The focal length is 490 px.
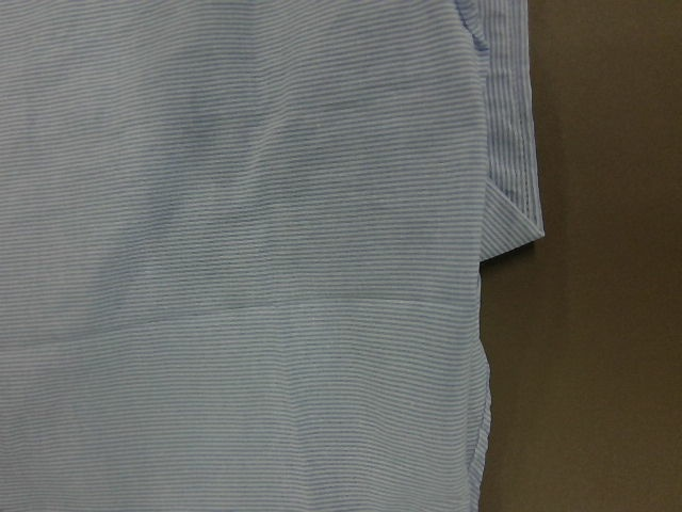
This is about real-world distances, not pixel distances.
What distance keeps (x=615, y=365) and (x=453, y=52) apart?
0.176m

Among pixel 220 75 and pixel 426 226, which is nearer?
pixel 426 226

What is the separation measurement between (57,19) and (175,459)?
0.869 ft

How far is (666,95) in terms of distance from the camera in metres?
0.239

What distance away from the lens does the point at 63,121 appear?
289 mm

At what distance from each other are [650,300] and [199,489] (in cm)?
26.5

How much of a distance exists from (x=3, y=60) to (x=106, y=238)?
5.04 inches

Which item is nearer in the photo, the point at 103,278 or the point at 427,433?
the point at 427,433

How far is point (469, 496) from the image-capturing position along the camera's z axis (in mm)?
253

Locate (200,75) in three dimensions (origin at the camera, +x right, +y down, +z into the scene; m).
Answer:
(-0.077, -0.098, 0.269)

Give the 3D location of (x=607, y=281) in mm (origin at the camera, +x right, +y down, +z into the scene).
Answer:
(134, 13, 248)

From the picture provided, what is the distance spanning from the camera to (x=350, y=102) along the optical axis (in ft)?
0.819

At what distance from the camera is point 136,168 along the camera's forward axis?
277 millimetres

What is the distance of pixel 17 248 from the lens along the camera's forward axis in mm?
301

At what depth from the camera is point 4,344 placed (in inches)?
11.99

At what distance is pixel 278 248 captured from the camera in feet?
0.861

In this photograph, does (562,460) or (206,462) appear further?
(206,462)

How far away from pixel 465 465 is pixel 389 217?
0.433 feet

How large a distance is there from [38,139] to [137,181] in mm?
73

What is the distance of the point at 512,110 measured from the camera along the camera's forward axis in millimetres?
248

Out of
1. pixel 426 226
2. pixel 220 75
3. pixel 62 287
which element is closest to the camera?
pixel 426 226

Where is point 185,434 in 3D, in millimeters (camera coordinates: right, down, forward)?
(-90, 103, 283)

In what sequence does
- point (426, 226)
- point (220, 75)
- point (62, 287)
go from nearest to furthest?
point (426, 226) < point (220, 75) < point (62, 287)
